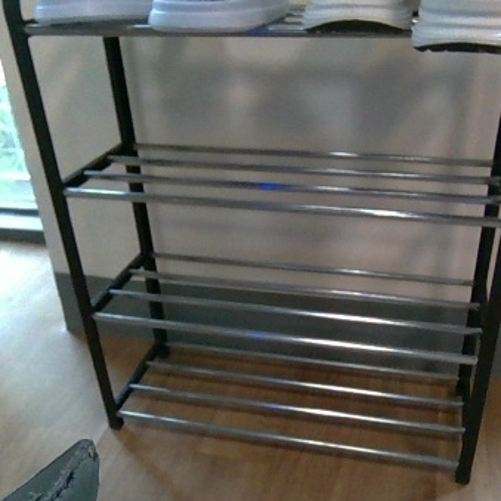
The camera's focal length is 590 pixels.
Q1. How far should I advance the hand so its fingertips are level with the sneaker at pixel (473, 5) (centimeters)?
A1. 41.8 cm

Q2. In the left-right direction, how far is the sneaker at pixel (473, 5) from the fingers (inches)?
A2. Right: 4.8 in

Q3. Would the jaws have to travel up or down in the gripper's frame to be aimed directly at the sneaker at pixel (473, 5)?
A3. Up

